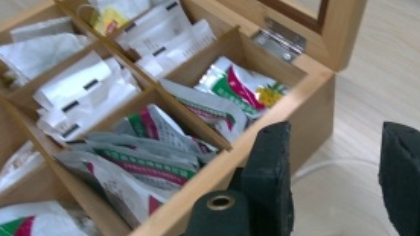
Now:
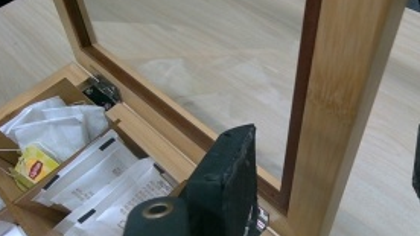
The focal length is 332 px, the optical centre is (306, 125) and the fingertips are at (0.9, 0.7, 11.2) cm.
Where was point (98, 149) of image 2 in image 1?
[164, 9]
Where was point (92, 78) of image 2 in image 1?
out of view
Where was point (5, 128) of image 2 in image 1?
out of view
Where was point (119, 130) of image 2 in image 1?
out of view
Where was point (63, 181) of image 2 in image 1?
[139, 29]
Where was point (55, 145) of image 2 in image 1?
[126, 10]
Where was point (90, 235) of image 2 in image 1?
[162, 67]
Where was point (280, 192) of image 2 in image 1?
[317, 21]
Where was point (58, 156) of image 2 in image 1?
[128, 17]
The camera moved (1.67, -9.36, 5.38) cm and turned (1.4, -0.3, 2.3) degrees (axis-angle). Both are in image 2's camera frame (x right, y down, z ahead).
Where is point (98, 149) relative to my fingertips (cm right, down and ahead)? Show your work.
In image 1: (164, 9)
Lens distortion: small
With the camera's turn undone = (164, 9) rotated by (-1.4, 0.3, -2.3) degrees = (163, 24)
Shift in y = 24 − 149 = -125 px
Pixels from centre = 24 − 125 = -101 px
Depth = (focal length × move down − pixels from centre × move ahead) / shift = (332 × (-9.36) − (-101) × 5.38) / (-125) = (-3107.52 − (-543.38)) / (-125) = -2564.14 / (-125) = 20.5 cm
Right of the camera ≈ -13.0 cm
Down from the camera ≈ 1.5 cm
From the fingertips = (right, down, depth) − fingertips = (-13.0, 1.5, 20.5) − (0.9, 0.7, 11.2) = (-13.9, 0.8, 9.3) cm
If I closed now, would that point be between the fingertips? no
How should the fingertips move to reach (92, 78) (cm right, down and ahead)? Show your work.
In image 1: out of view, so can't triangulate
Depth ≈ 23.5 cm
Right of the camera ≈ -15.3 cm
Down from the camera ≈ -3.4 cm
From the fingertips = (right, down, depth) − fingertips = (-15.3, -3.4, 23.5) − (0.9, 0.7, 11.2) = (-16.2, -4.1, 12.3) cm
If I closed now, would that point be between the fingertips? no
